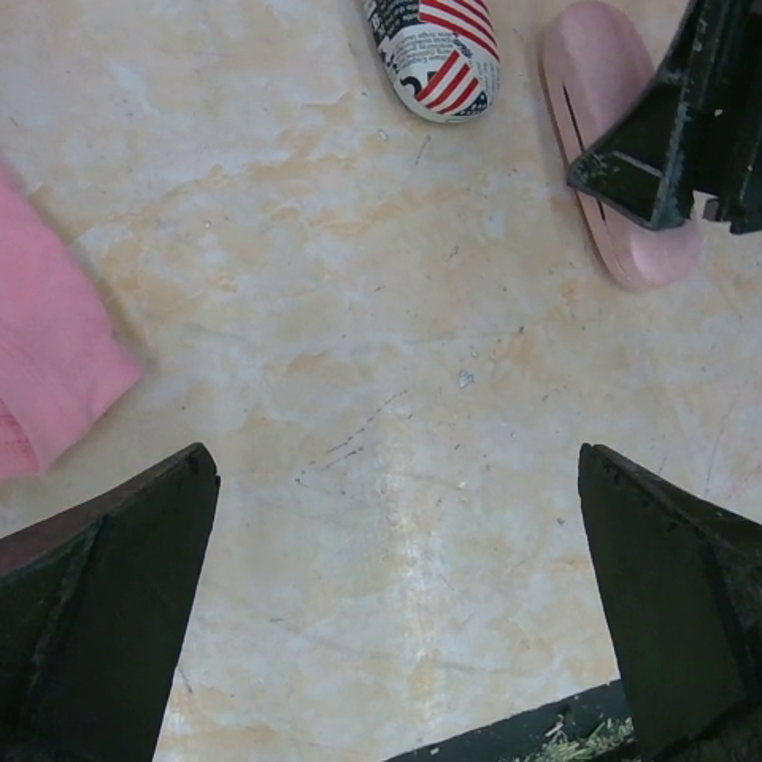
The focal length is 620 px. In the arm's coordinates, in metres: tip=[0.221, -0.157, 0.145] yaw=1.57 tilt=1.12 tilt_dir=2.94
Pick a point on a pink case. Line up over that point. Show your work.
Pink case: pixel (596, 59)
Going straight down, the gripper lands at: (287, 484)
Gap right in the picture ≈ 0.143 m
Gap up in the picture ≈ 0.220 m
Picture right, in the arm's axes = (cos(yaw), sin(yaw)) = (cos(1.57), sin(1.57)) = (0.001, 1.000)
Picture up, in the arm's axes = (-sin(yaw), cos(yaw)) = (-1.000, 0.001)
Move = gap right × picture right + gap up × picture up = 0.143 × (0.001, 1.000) + 0.220 × (-1.000, 0.001) = (-0.220, 0.143) m
New position = tip + move = (0.221, -0.157) + (-0.220, 0.143) = (0.001, -0.014) m
Length of the move = √((-0.220)² + 0.143²) = 0.262 m
Lined up to begin with (within 0.02 m)? 0.262 ≥ 0.02, so no
